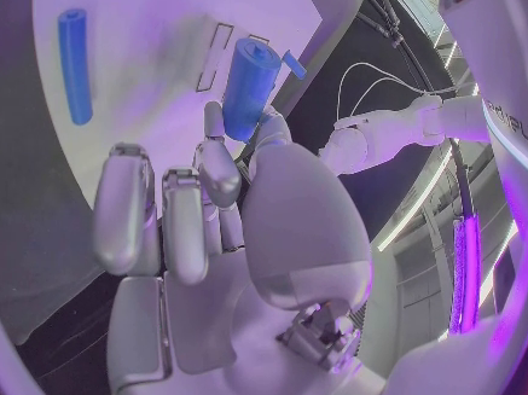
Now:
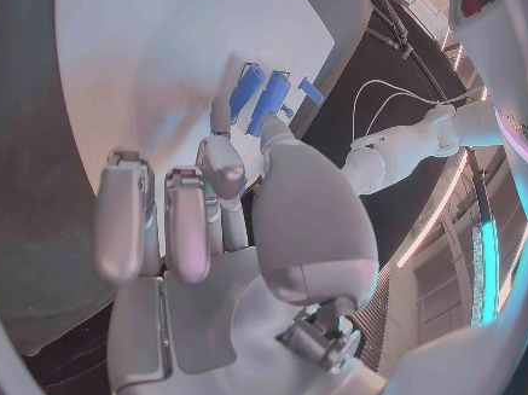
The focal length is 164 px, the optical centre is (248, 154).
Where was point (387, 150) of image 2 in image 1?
[370, 132]
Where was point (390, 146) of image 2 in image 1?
[374, 129]
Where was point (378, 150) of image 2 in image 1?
[361, 131]
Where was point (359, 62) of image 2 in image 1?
[348, 44]
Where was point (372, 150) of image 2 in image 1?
[355, 130]
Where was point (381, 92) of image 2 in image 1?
[368, 75]
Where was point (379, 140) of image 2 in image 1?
[363, 122]
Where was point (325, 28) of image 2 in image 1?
[312, 4]
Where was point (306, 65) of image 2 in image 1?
[290, 40]
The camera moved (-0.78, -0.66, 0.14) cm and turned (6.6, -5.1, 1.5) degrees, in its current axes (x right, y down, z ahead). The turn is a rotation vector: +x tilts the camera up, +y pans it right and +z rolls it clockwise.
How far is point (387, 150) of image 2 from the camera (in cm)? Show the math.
Match in image 1: (370, 132)
Lens distortion: too large to triangulate
Depth by eye ≈ 30.1 cm
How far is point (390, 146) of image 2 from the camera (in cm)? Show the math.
Match in image 1: (374, 129)
Lens distortion: too large to triangulate
Depth by eye ≈ 29.8 cm
